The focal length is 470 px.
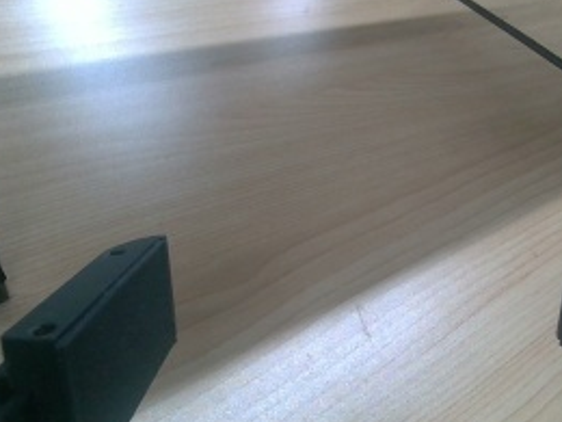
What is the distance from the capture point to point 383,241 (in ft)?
0.74

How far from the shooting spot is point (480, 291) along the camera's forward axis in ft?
0.69

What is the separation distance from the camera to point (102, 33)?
328mm

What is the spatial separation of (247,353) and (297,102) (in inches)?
6.77

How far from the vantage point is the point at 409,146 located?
28.0cm

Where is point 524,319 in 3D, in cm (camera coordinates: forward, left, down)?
(20.4, -11.2, 5.0)

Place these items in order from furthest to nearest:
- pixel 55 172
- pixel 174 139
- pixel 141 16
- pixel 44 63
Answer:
pixel 141 16, pixel 44 63, pixel 174 139, pixel 55 172

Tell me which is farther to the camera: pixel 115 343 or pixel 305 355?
pixel 305 355

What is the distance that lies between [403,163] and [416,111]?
0.193 ft

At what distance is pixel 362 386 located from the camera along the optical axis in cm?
17.4

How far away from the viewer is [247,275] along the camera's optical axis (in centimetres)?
20.2

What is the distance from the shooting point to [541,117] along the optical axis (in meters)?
0.33

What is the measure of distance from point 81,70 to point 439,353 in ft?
0.84

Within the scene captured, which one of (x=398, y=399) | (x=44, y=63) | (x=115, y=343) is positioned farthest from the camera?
(x=44, y=63)

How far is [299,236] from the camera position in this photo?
0.22 metres

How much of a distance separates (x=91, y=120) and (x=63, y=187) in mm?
52

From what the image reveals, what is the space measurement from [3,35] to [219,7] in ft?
0.49

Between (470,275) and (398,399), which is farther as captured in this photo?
(470,275)

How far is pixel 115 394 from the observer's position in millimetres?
76

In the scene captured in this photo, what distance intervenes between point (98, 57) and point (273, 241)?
17.8cm

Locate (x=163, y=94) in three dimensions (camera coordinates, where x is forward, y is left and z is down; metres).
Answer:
(0.286, 0.068, -0.068)

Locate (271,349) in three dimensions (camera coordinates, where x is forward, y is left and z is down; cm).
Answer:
(18.0, 0.3, 5.3)

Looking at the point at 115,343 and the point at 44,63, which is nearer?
the point at 115,343
